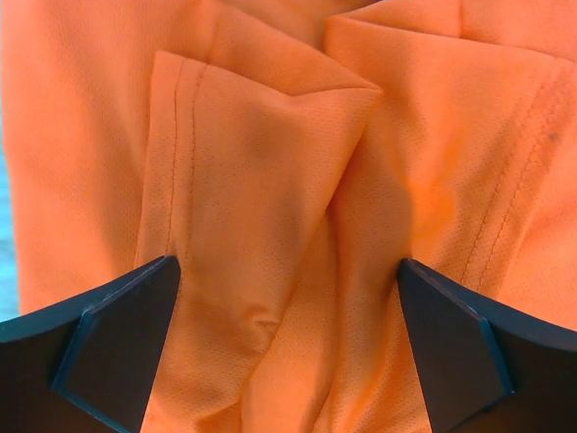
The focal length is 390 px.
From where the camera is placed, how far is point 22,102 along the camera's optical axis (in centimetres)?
14.3

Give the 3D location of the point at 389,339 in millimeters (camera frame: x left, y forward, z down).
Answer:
(-37, 140, 45)

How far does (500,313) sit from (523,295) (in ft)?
0.215

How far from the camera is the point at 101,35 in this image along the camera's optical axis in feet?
0.451

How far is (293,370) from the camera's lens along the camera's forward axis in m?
0.146

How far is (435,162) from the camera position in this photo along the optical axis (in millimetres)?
135

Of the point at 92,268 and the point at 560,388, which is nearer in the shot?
the point at 560,388

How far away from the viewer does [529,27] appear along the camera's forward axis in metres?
0.131

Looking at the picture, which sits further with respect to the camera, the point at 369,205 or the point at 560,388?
the point at 369,205

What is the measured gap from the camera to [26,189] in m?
0.147

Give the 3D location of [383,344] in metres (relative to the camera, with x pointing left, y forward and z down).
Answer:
(-0.035, 0.141, 0.047)

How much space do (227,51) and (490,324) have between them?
0.388 feet

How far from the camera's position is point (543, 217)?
0.140 metres

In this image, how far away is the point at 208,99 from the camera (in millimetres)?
134

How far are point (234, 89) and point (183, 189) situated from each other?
0.128 feet

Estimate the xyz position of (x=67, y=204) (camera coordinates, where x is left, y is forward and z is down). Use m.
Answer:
(0.084, 0.146, -0.004)

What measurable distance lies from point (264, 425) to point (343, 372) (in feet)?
0.133

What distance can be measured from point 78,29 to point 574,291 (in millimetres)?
207

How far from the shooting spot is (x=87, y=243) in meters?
0.148

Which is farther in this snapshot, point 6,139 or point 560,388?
point 6,139

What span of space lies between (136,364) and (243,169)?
0.071m
